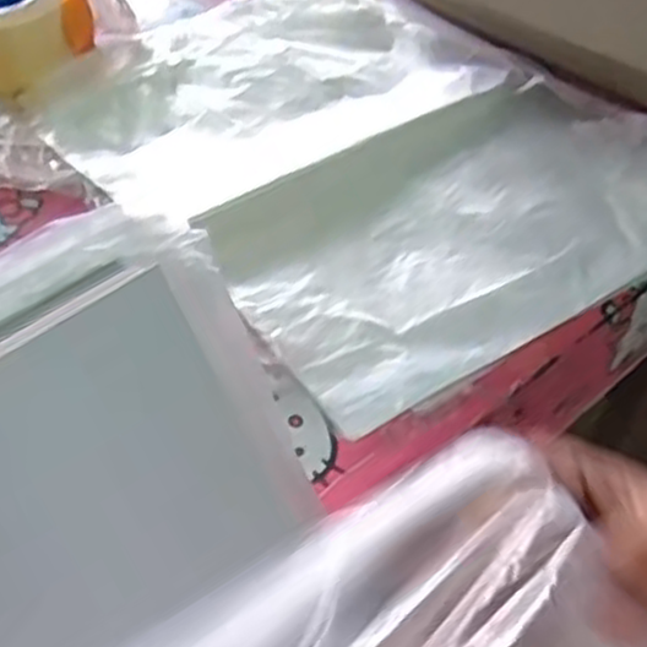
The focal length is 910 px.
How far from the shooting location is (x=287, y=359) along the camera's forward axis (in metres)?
0.491

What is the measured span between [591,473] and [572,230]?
1.131 feet

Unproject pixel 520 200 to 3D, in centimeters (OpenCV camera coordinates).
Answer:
(12.5, -7.8, 58.8)

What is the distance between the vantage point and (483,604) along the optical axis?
0.586ft

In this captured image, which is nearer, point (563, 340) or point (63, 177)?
point (563, 340)

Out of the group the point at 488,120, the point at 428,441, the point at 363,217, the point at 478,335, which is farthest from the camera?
the point at 488,120

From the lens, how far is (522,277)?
0.540 metres

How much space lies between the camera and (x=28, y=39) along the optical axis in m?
0.701

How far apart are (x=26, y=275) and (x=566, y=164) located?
40.1 centimetres

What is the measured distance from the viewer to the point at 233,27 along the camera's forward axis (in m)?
0.758

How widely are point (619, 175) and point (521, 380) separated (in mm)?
191

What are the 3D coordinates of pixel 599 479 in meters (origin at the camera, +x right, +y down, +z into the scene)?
(0.074, 0.042, 0.245)

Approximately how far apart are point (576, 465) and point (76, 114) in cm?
51.3

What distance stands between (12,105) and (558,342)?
17.37 inches

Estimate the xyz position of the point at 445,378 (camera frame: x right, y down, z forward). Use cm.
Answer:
(6.5, 2.9, 48.7)

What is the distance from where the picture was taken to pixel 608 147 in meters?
0.627

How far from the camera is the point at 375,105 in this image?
2.199ft

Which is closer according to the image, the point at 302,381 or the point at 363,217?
the point at 302,381

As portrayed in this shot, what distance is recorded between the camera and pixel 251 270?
551 mm

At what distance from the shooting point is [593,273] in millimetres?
539

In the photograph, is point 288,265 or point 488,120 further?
point 488,120

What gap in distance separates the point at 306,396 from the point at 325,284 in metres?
0.086

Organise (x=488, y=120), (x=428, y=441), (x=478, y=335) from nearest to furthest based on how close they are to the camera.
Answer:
(x=428, y=441)
(x=478, y=335)
(x=488, y=120)
